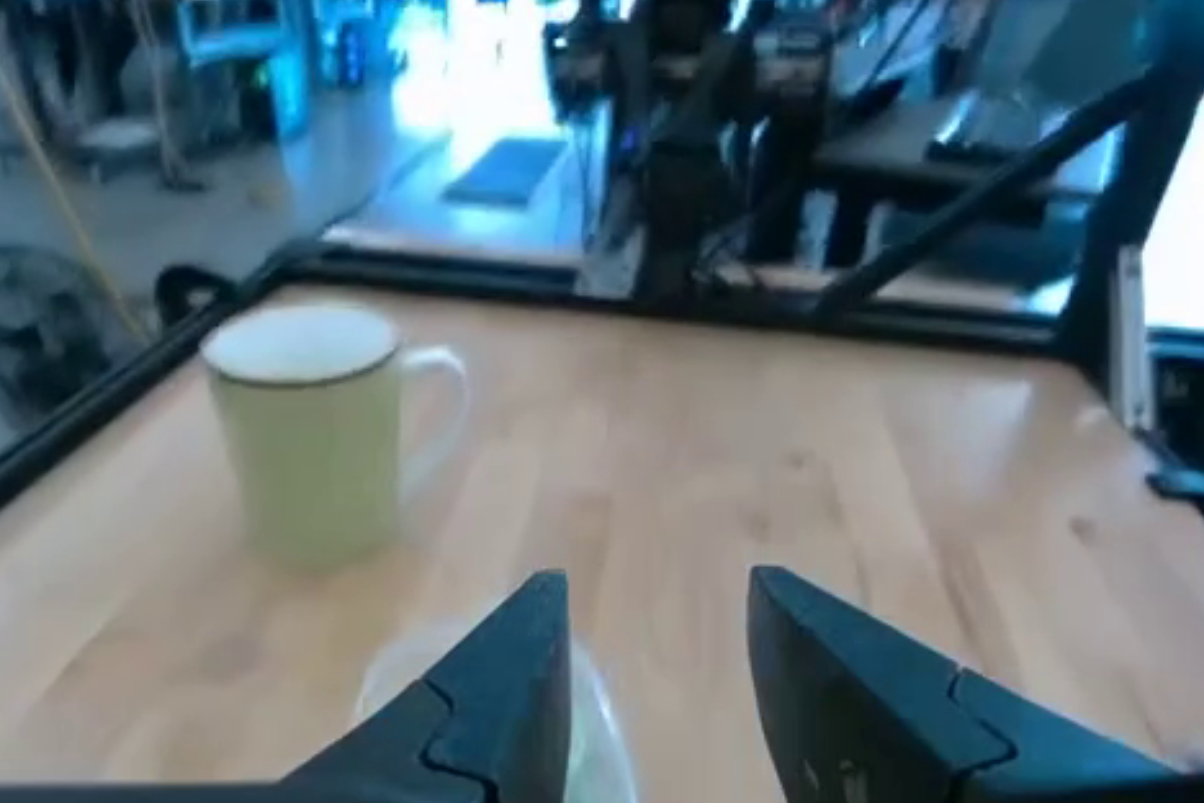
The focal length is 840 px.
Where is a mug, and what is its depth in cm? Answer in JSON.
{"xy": [307, 361], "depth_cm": 39.9}
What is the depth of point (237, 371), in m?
0.384
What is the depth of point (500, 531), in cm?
48.3
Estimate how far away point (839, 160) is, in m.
1.143
